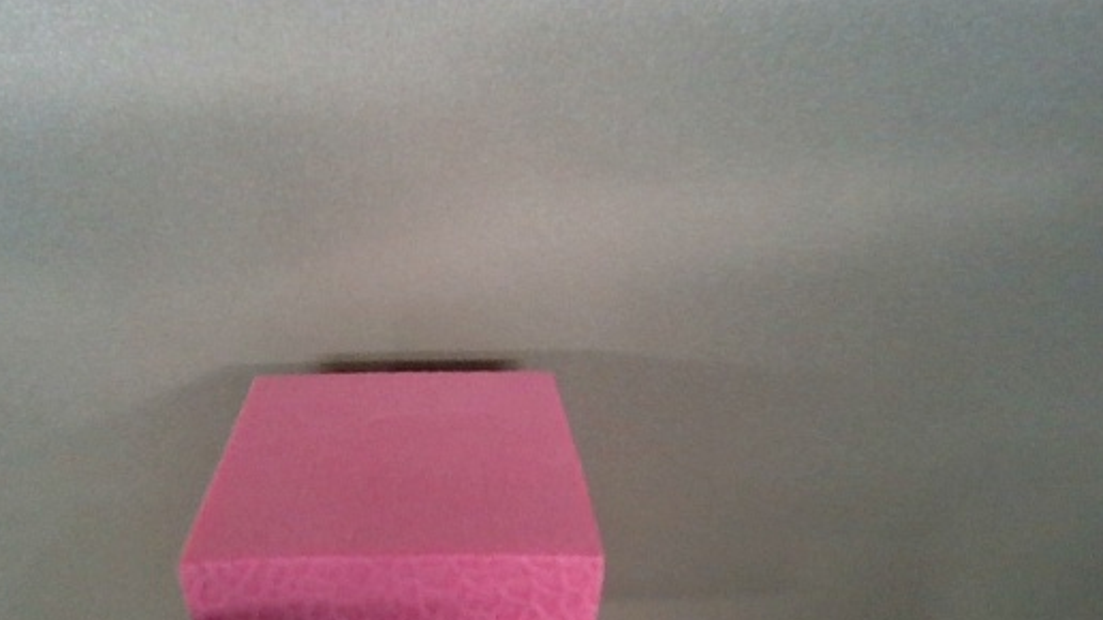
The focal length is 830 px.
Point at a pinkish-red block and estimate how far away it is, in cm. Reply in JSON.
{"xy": [394, 565], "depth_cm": 11.4}
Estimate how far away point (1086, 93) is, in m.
0.16
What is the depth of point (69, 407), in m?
0.18
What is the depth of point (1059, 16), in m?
0.15
